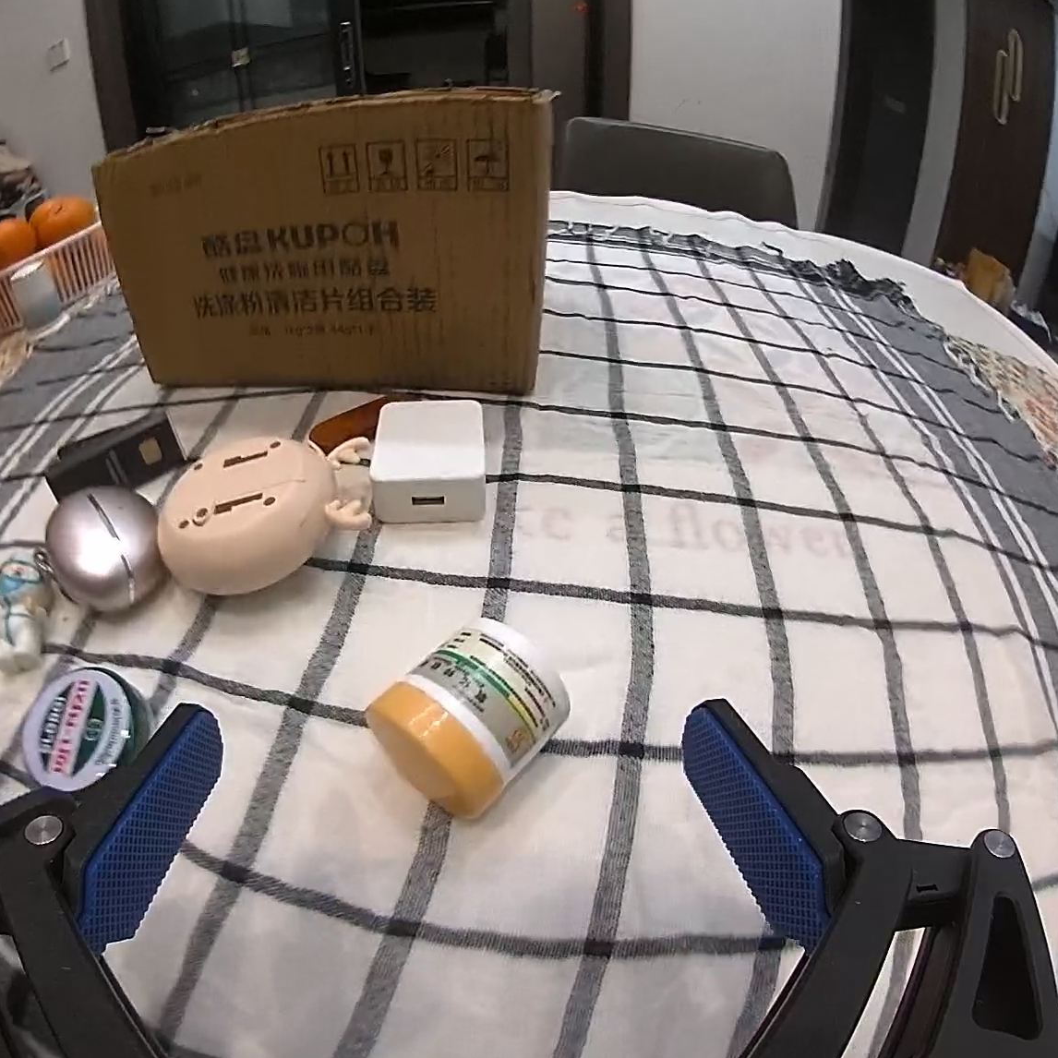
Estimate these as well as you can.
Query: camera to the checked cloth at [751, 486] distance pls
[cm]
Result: 23.3 cm
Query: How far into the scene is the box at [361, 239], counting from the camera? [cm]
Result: 22.8 cm
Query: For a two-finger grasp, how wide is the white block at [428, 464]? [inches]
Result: 1.7 in
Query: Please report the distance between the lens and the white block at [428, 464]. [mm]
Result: 215 mm
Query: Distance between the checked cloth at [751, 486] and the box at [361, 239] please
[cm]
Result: 20.9 cm
